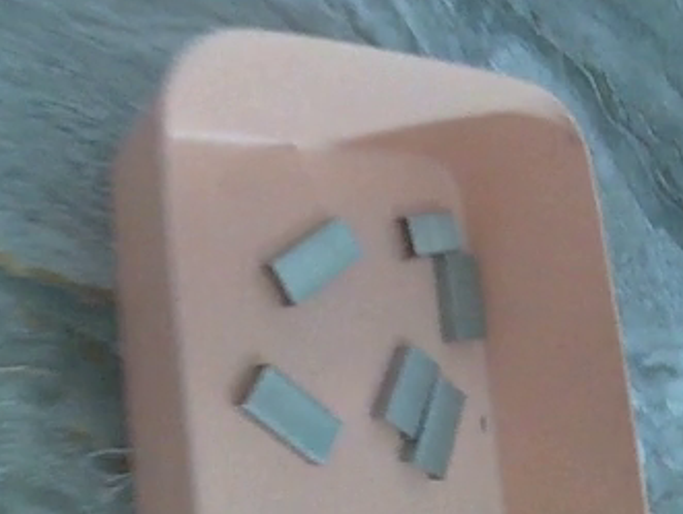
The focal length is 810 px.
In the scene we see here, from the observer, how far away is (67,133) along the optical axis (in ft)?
0.602

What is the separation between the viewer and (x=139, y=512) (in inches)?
6.76

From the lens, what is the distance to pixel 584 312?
9.04 inches

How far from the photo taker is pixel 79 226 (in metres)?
0.181

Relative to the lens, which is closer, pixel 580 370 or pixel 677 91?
pixel 580 370

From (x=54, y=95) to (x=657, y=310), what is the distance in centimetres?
23.5

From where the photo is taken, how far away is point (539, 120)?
0.230 m

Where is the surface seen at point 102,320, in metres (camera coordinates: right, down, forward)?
(-0.054, 0.015, 0.180)

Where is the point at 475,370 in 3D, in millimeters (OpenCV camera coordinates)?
(40, 34, 248)

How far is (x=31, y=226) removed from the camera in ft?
0.572

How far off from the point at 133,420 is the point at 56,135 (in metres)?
0.067

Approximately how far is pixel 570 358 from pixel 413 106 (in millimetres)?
84

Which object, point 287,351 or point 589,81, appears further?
point 589,81

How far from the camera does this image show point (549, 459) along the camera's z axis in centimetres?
23.6

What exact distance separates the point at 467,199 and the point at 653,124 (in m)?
0.126

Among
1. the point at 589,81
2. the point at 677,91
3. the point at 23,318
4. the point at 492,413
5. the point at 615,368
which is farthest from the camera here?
the point at 677,91

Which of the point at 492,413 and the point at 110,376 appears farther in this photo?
the point at 492,413

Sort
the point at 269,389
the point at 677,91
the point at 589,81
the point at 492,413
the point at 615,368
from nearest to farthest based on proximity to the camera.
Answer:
the point at 269,389 → the point at 615,368 → the point at 492,413 → the point at 589,81 → the point at 677,91

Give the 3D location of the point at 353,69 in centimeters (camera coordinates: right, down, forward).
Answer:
(0.3, -4.3, 18.8)

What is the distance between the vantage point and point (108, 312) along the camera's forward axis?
182mm

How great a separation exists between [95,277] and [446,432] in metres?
0.108

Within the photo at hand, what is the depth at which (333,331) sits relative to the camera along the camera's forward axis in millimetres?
217
